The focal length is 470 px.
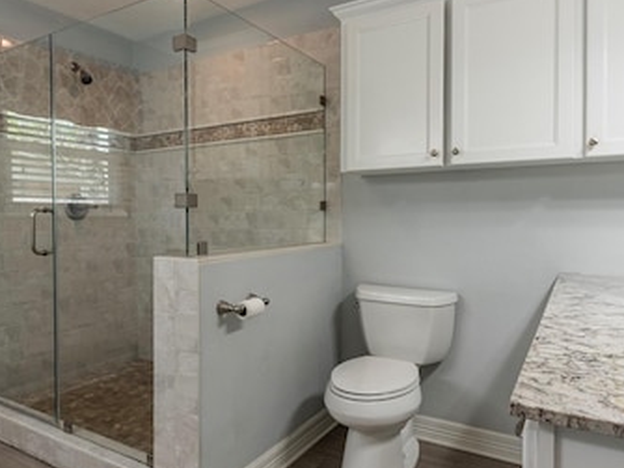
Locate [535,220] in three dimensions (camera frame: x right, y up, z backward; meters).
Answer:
(0.95, 0.06, -2.18)

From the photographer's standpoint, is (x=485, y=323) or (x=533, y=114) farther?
(x=485, y=323)

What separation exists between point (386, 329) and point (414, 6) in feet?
4.73

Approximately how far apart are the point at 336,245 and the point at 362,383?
0.83m

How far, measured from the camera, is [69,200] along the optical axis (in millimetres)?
2379

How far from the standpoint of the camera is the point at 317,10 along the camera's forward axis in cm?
261

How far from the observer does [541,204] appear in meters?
2.16

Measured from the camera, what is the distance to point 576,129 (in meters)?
1.87

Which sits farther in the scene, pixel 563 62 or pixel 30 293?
pixel 30 293

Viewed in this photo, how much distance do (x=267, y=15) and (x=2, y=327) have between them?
2328 millimetres

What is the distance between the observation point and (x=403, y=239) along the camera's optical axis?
2428 millimetres

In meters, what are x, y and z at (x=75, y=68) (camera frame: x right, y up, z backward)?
(-1.29, 0.90, -2.38)

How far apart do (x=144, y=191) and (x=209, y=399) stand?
1.02 metres

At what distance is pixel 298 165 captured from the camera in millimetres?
2502

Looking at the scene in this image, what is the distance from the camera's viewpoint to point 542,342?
1094 mm

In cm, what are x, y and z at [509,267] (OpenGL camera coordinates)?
(86, -15, -223)

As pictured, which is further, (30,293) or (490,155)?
(30,293)

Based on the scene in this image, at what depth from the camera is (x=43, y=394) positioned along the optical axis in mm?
2281

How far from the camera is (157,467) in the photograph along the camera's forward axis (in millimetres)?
1700

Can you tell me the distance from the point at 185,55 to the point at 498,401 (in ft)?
6.85

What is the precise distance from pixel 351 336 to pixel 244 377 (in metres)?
0.86
